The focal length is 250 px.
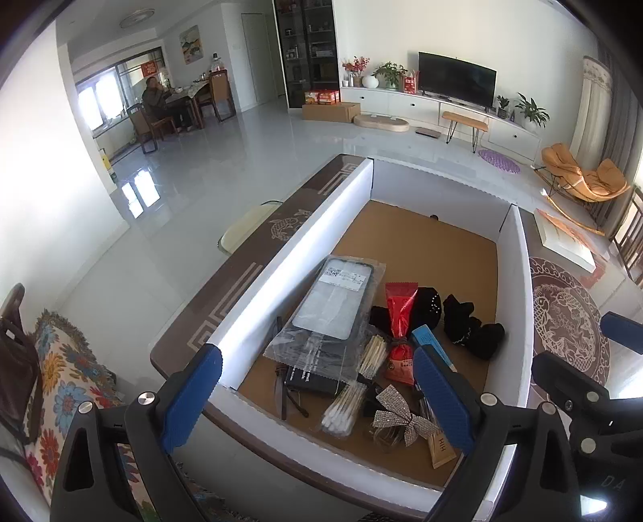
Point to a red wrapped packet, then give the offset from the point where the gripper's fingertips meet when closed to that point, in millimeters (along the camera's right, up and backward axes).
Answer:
[400, 317], offset (87, -6, -108)

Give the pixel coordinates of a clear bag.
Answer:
(334, 305)

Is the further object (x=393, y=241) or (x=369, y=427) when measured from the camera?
(x=393, y=241)

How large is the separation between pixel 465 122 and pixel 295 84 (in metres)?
2.13

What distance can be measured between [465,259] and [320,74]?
3126 mm

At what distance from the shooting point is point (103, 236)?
3.876ft

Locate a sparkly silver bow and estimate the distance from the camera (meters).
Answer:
(396, 422), 0.187 meters

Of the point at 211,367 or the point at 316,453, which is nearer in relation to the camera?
the point at 211,367

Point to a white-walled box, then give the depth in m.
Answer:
[519, 289], 0.220 m

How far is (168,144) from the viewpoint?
111.38 inches

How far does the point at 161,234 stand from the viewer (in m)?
1.32

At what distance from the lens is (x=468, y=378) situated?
0.754 ft

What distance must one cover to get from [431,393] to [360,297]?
20.0cm

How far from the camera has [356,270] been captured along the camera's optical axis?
1.018 ft

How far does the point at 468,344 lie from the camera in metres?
0.24

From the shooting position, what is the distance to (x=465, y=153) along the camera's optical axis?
5.838 feet

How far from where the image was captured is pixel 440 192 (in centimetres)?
36.6

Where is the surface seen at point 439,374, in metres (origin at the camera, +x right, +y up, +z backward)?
(0.044, -0.034, -0.074)

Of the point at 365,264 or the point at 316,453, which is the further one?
the point at 365,264

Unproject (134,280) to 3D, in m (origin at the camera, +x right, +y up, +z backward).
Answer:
(-0.967, -0.018, -1.075)

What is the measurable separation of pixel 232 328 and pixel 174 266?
3.719ft
